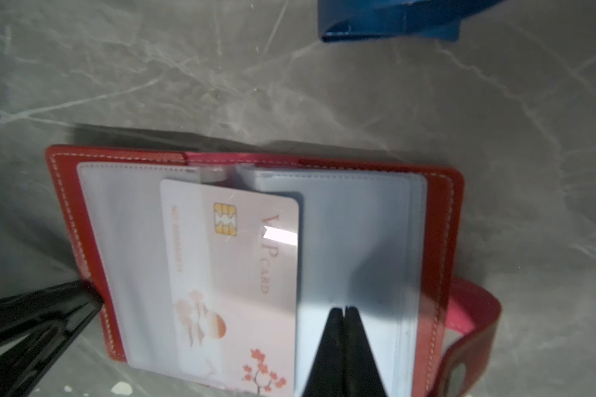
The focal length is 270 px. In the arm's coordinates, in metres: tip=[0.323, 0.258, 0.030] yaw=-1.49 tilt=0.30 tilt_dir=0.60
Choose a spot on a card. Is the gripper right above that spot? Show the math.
Card: at (231, 280)
Going straight down, the gripper lands at: (337, 306)
Error right in the picture ≈ -0.044 m
Error up in the picture ≈ 0.007 m
Picture right, in the arm's axes = (cos(yaw), sin(yaw)) = (cos(-1.49), sin(-1.49)) = (0.081, -0.997)
Picture up, in the arm's axes = (-sin(yaw), cos(yaw)) = (0.997, 0.081)
Move = error right × picture right + error up × picture up = -0.044 × (0.081, -0.997) + 0.007 × (0.997, 0.081) = (0.003, 0.044) m
Goal = tip + move = (0.323, 0.258) + (0.003, 0.044) = (0.326, 0.302) m
Distance to move = √(0.003² + 0.044²) = 0.044 m
Lined up (within 0.02 m)? 0.044 ≥ 0.02, so no
